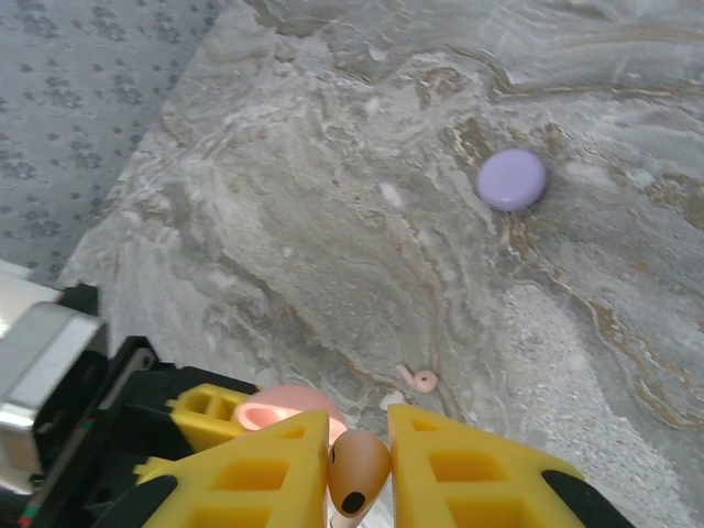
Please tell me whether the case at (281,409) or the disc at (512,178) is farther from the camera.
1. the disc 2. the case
1. the disc

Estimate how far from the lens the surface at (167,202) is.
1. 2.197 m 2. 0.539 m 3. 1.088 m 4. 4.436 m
2. 0.539 m

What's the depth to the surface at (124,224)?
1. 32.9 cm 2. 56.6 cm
2. 56.6 cm

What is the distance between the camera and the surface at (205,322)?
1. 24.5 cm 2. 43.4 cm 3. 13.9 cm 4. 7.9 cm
2. 43.4 cm

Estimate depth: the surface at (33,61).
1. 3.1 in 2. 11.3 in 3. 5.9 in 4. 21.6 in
4. 21.6 in

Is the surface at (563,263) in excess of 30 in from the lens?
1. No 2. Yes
1. No

